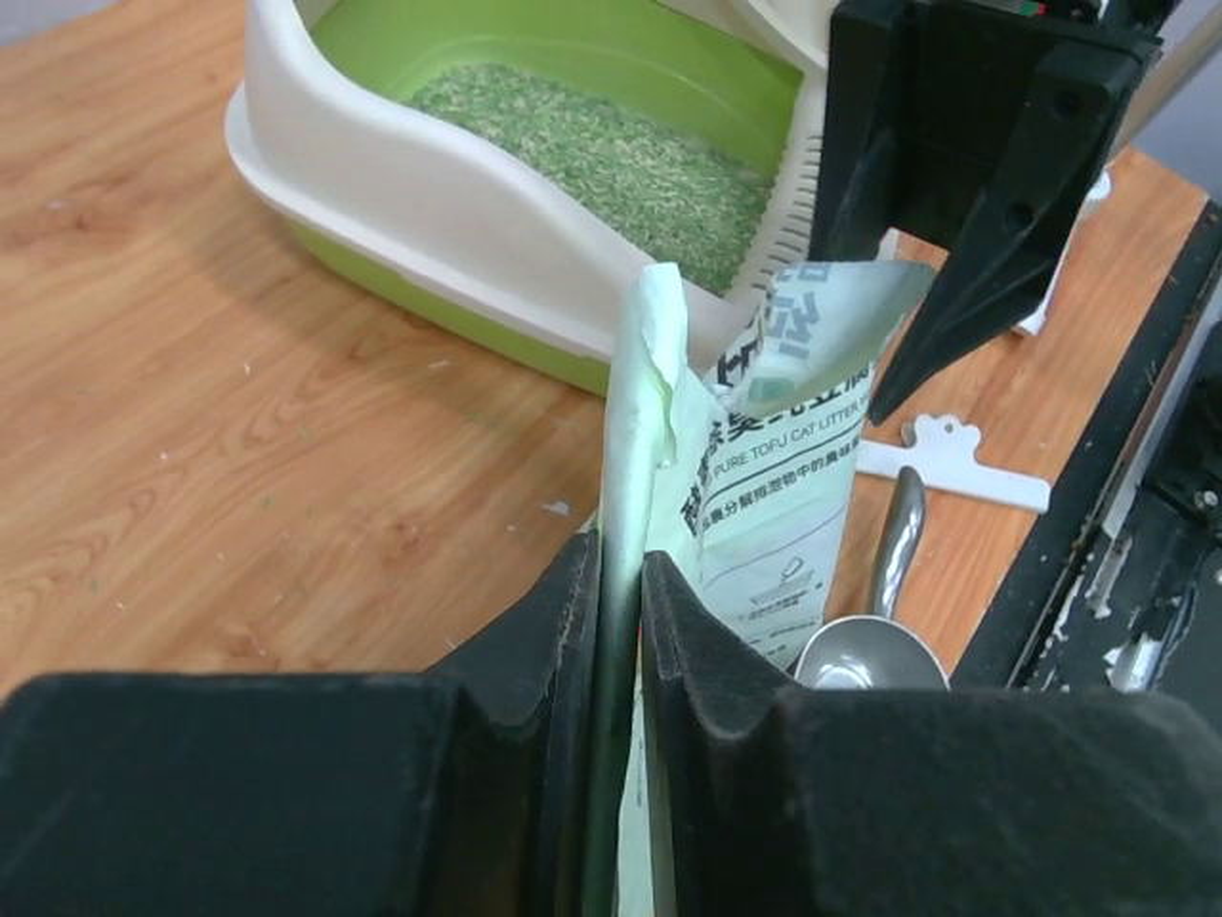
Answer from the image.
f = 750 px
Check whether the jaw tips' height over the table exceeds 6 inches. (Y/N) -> Y.
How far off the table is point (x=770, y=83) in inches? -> It's 2.7 inches up.
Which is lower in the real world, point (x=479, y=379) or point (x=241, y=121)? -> Point (x=479, y=379) is lower.
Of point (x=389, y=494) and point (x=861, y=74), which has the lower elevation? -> Point (x=389, y=494) is lower.
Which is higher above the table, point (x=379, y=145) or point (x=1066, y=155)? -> It's point (x=1066, y=155).
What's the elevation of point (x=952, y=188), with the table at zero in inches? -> It's 8.5 inches up.
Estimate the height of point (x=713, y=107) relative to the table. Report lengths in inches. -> Its height is 1.3 inches.
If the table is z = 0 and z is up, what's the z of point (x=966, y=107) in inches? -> Its height is 9.7 inches.
